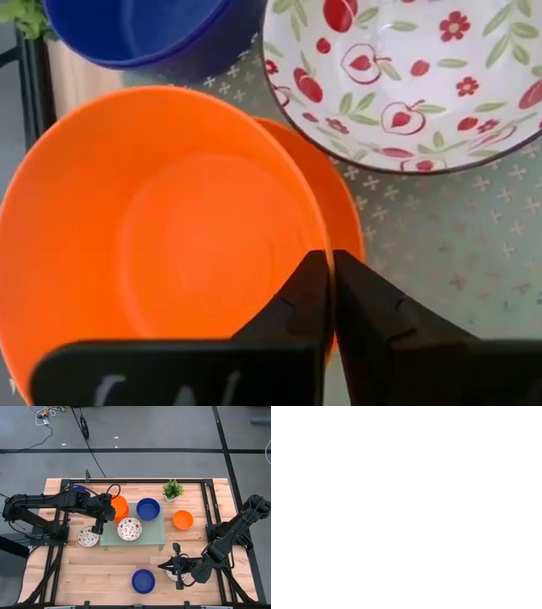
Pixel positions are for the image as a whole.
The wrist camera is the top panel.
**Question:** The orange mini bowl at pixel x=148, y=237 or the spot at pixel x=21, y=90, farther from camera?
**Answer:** the spot at pixel x=21, y=90

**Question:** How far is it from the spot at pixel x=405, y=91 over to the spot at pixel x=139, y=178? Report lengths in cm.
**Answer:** 12.8 centimetres

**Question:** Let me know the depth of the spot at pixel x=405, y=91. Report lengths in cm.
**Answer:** 17.3 centimetres

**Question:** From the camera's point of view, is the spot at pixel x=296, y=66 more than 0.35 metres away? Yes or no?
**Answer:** no

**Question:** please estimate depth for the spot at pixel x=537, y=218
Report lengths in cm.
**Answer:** 14.8 centimetres

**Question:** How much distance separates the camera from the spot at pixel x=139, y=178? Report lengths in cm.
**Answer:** 15.1 centimetres

